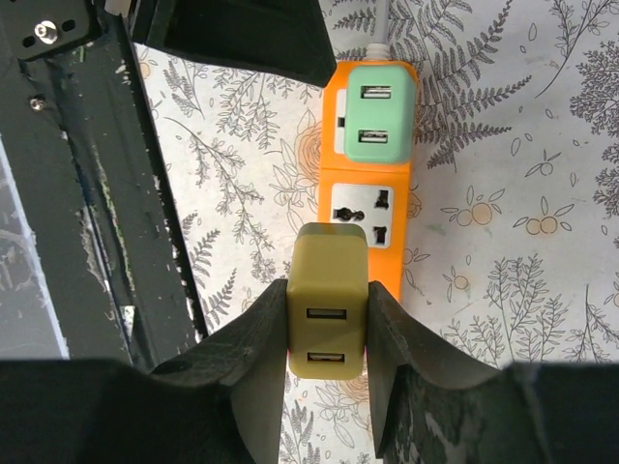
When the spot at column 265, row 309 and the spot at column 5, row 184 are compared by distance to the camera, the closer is the spot at column 265, row 309.
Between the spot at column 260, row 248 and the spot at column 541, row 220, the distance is 0.17 m.
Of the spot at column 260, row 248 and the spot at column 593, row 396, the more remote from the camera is the spot at column 260, row 248.
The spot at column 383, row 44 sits 0.22 m from the camera.
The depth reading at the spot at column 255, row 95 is 0.27 m.
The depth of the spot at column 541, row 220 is 0.23 m.
